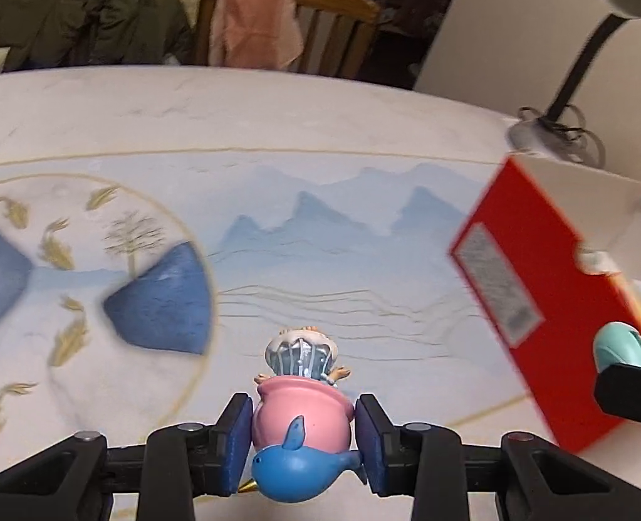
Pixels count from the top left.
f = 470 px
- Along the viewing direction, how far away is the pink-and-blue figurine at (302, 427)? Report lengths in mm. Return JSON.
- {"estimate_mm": 135}
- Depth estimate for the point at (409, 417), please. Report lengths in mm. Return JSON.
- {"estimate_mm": 277}
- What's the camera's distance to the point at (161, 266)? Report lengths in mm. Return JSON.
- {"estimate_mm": 303}
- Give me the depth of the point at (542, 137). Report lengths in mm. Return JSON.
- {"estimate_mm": 643}
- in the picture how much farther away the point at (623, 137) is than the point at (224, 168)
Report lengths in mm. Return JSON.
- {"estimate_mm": 345}
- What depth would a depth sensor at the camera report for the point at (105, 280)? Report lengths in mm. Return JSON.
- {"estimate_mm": 281}
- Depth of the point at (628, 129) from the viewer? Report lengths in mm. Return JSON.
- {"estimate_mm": 731}
